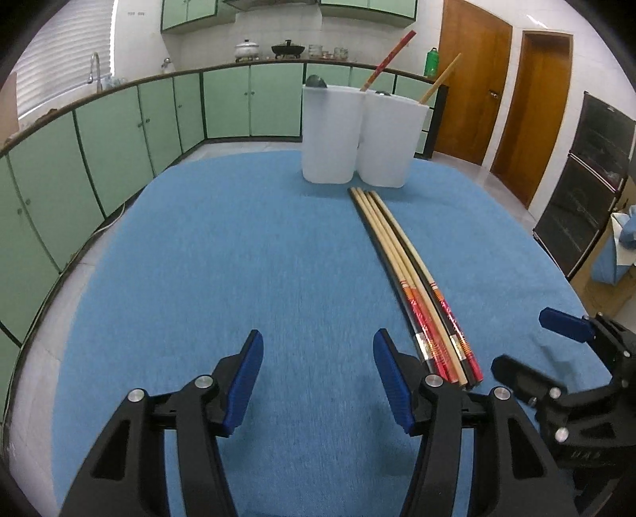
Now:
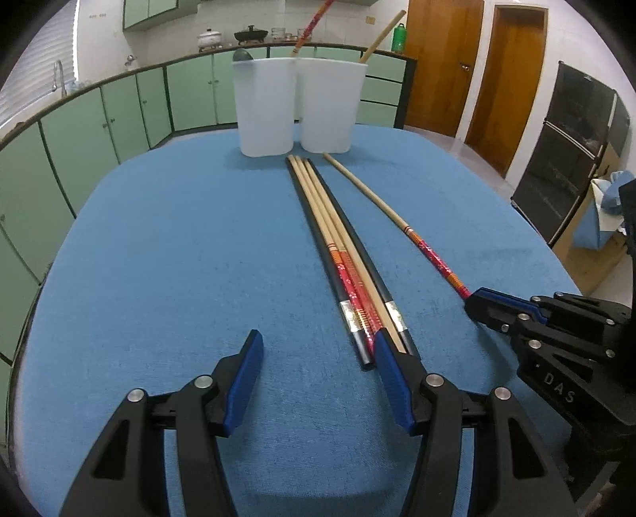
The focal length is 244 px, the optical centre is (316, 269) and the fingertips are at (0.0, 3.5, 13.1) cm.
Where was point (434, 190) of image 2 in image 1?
[479, 231]
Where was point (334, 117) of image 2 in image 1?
[394, 153]
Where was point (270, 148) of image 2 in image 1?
[333, 177]
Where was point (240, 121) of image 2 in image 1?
[306, 147]
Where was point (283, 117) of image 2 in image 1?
[347, 149]
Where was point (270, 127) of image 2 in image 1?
[335, 156]
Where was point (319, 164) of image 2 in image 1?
[382, 199]
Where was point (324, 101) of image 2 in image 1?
[387, 137]
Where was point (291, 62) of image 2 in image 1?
[362, 97]
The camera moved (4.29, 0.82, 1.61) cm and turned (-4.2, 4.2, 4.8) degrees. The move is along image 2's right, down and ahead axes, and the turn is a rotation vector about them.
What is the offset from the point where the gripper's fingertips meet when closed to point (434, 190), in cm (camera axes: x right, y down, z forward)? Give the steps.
Same point in image 1: (479, 231)
Lens distortion: too large to triangulate
Depth by eye ≈ 24.9 cm
Right of the camera ≈ 13.7 cm
Down from the camera ≈ -9.2 cm
From the fingertips = (right, down, depth) - fingertips = (13.7, -9.2, 24.9) - (0.0, 3.5, 13.1) = (13.7, -12.7, 11.8) cm
Between the fingers? no
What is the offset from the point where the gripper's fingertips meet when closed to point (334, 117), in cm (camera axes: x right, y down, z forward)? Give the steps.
Same point in image 1: (394, 153)
Lens distortion: too large to triangulate
Depth by eye ≈ 23.7 cm
Right of the camera ≈ 2.0 cm
Down from the camera ≈ -17.3 cm
From the fingertips = (right, down, depth) - fingertips = (2.0, -17.3, 23.7) - (0.0, 3.5, 13.1) = (2.0, -20.8, 10.6) cm
Between the fingers? no
